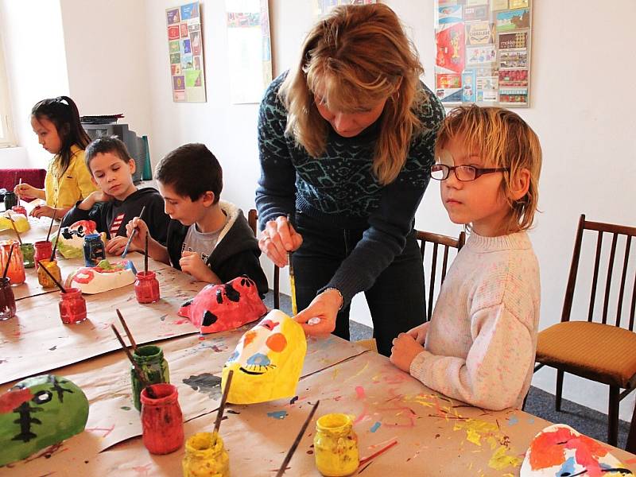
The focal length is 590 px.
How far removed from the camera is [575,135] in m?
2.32

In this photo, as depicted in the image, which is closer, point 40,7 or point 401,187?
point 401,187

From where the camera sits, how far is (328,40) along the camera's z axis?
1.17 m

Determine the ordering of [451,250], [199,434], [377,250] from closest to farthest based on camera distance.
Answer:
1. [199,434]
2. [377,250]
3. [451,250]

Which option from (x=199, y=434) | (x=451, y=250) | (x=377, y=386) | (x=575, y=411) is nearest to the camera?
(x=199, y=434)

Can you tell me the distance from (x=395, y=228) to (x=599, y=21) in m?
1.34

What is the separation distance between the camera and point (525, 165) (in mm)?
1139

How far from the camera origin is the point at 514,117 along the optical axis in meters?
1.15

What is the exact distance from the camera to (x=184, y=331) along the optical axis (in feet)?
4.64

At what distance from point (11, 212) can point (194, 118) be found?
187cm

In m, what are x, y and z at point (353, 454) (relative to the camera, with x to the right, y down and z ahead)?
(0.05, 0.32, 0.88)

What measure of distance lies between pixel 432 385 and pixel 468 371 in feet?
0.28

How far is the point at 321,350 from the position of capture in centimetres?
130

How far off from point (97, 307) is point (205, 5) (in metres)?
3.03

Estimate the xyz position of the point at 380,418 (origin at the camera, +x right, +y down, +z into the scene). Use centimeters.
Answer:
(11, 31, 103)

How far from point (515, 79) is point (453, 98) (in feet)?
1.04

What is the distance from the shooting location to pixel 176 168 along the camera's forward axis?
1914mm

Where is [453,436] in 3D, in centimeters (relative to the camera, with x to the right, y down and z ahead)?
(22, 32, 96)

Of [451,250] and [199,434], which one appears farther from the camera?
[451,250]

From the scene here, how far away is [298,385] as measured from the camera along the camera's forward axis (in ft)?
3.76

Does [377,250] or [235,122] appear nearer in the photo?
[377,250]

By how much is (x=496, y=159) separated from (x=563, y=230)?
147cm

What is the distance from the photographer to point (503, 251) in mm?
1114
